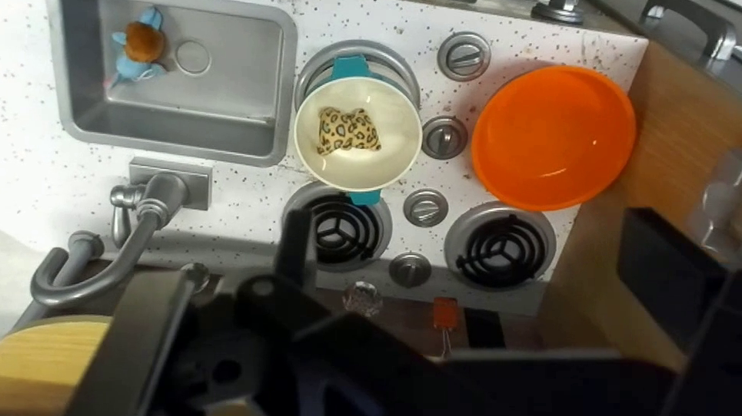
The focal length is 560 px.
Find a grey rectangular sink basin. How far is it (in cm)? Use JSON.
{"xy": [207, 112], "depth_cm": 67.6}
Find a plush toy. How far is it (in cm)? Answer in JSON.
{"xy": [143, 39], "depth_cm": 60.1}
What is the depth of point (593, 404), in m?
0.085
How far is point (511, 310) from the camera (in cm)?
74.4
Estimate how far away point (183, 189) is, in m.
0.642
